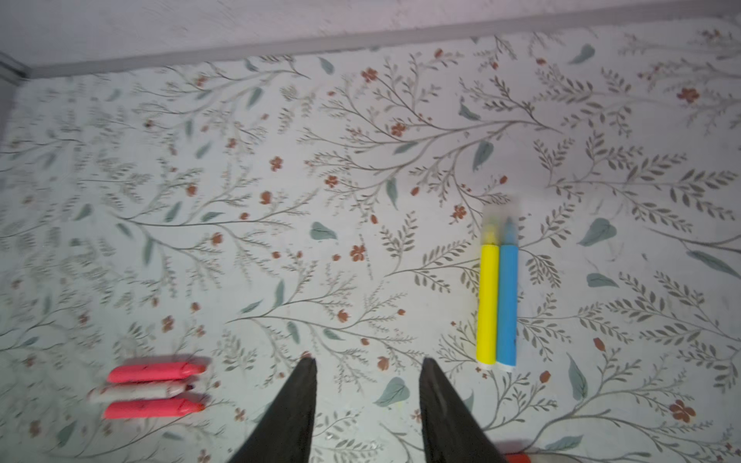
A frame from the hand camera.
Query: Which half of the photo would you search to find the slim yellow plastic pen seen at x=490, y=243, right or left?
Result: right
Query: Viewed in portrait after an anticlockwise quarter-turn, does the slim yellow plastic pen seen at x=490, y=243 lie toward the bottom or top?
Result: top
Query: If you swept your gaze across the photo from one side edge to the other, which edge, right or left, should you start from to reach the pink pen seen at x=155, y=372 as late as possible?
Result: right
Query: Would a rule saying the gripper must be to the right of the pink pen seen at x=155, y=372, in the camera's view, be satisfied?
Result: yes
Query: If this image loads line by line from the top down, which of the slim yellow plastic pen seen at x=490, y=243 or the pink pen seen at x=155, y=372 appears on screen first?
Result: the slim yellow plastic pen
